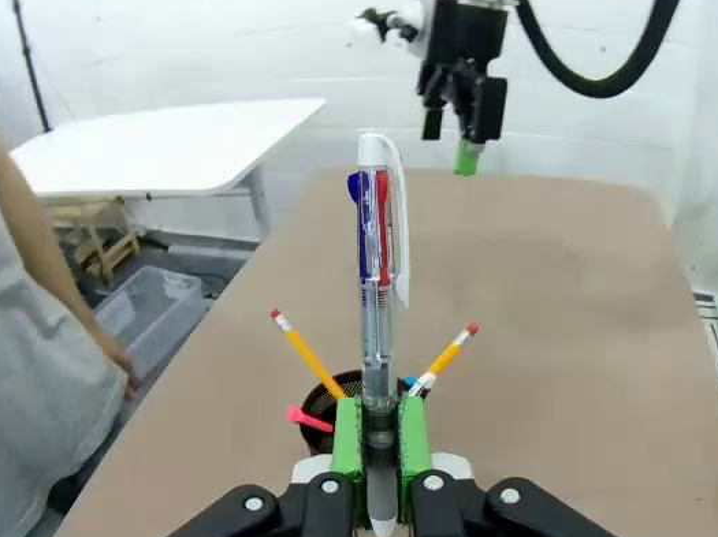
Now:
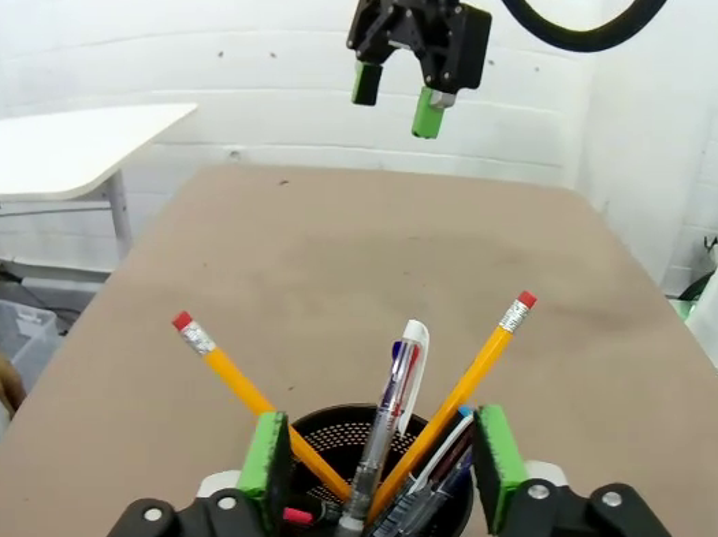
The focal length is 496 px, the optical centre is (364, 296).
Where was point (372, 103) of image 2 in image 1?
[436, 137]
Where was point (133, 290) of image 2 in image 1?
[263, 279]
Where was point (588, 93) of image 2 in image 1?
[697, 79]
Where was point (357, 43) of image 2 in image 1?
[422, 91]
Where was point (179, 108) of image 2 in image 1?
[309, 105]
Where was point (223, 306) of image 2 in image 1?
[328, 294]
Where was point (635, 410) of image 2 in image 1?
[624, 397]
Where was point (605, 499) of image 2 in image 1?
on the gripper
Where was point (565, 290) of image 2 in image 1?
[602, 291]
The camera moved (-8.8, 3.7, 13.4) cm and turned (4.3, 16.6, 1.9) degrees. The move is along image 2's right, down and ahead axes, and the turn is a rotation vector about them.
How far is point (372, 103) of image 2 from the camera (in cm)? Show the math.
Match in image 1: (436, 137)
Lens distortion: too large to triangulate
Estimated depth ≈ 41.6 cm
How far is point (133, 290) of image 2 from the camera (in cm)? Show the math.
Match in image 1: (263, 279)
Lens distortion: too large to triangulate
Estimated depth ≈ 44.0 cm
